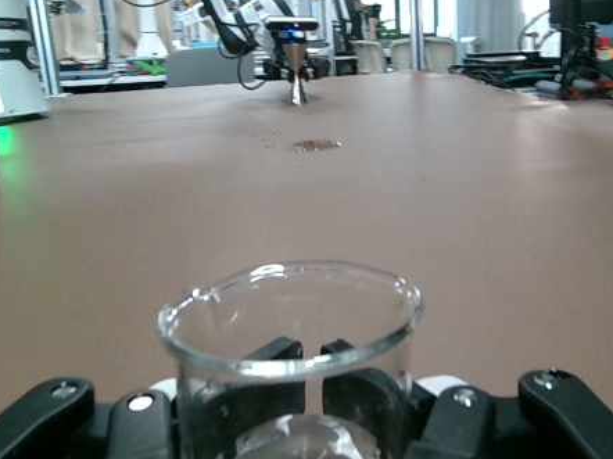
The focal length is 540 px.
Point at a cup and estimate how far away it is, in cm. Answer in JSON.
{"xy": [287, 394], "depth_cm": 9.9}
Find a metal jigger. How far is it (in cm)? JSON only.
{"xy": [294, 52], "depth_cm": 108.5}
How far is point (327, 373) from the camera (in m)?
0.097
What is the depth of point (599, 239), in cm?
31.3
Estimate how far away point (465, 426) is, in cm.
10.3
